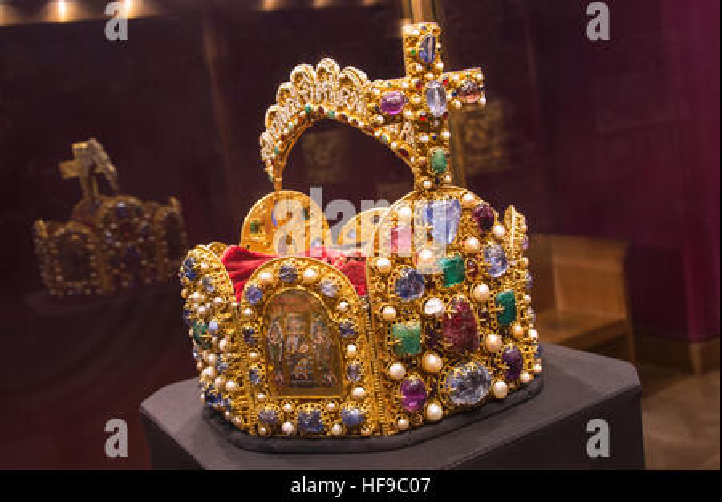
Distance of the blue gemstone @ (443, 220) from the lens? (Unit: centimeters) 73
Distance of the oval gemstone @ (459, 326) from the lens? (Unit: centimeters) 73
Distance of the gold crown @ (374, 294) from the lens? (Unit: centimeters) 73
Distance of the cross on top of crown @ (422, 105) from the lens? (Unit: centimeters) 72
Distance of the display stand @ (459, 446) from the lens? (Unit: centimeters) 71
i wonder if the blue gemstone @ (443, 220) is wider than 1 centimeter Yes.
